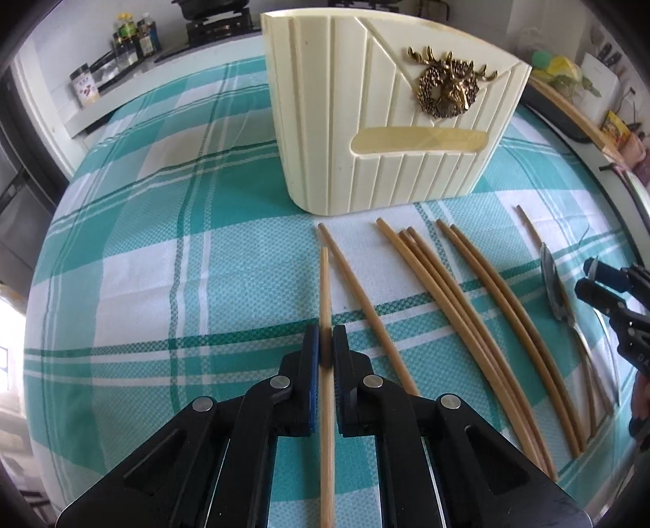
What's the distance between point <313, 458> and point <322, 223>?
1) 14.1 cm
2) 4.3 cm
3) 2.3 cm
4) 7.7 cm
1)
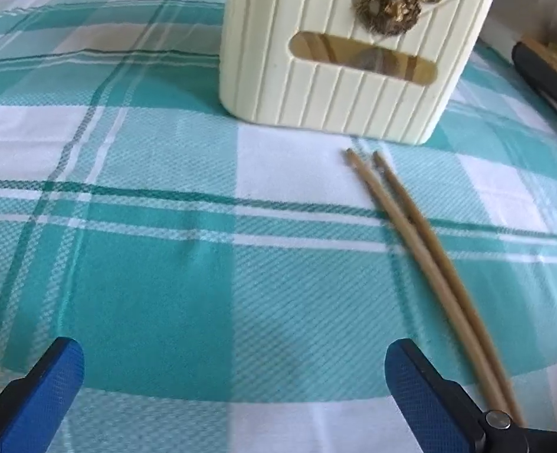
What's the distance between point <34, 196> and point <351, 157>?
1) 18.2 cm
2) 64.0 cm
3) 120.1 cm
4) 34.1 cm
1)
